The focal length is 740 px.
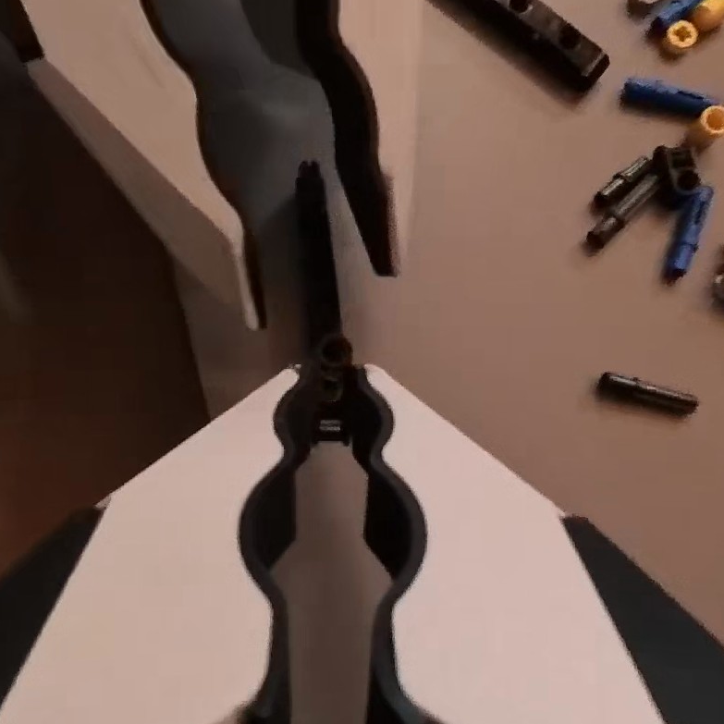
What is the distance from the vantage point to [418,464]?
0.10m

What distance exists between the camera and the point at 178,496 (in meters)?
0.10

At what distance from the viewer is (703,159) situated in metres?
0.20

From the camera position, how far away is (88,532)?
0.290ft

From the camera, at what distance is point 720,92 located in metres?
0.21

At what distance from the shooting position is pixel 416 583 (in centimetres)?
8.2

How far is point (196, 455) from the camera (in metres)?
0.10

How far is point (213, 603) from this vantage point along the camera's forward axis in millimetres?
78
